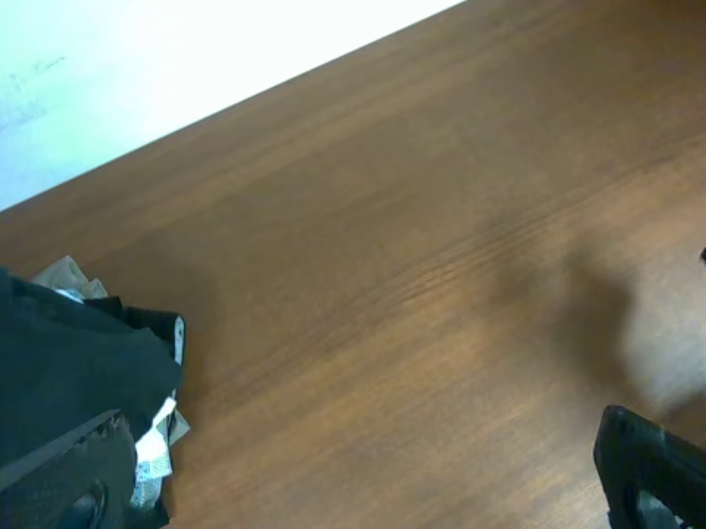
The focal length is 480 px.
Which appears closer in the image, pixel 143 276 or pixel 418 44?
pixel 143 276

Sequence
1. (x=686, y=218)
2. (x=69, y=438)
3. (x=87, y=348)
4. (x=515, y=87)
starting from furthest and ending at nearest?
(x=515, y=87)
(x=686, y=218)
(x=87, y=348)
(x=69, y=438)

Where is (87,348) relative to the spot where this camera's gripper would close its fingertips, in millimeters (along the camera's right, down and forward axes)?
(-254, 47, 364)

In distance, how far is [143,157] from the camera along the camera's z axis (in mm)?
714

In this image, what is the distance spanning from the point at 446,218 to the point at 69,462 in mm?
589

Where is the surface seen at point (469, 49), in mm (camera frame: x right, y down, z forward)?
(188, -345, 756)

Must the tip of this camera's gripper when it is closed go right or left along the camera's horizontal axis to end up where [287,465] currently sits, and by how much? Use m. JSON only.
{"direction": "left", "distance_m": 0.073}

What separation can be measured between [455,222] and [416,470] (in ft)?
1.01

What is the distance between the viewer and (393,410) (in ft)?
1.76

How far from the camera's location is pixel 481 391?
536mm

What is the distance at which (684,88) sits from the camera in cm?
69.1

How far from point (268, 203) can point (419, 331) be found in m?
0.27

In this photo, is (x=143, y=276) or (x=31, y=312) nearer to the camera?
(x=31, y=312)

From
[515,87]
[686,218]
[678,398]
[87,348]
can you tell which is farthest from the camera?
[515,87]

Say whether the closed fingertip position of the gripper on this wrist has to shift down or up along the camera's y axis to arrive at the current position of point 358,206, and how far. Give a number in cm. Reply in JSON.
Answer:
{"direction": "up", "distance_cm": 11.3}

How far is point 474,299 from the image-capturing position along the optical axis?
1.912ft

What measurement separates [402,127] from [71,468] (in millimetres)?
677

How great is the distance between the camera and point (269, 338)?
582mm

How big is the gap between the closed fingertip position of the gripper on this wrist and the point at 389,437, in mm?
458

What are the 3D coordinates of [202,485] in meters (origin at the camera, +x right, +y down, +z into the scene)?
(-0.163, 0.240, 0.520)

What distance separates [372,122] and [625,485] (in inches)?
26.50

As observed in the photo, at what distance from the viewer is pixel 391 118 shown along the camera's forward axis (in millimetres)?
710

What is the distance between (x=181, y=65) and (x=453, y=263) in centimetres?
45.2

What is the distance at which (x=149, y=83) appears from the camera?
0.65 m

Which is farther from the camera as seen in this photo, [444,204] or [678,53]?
[678,53]

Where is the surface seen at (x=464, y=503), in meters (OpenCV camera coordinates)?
(0.116, 0.249, 0.491)

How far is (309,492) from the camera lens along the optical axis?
19.99 inches
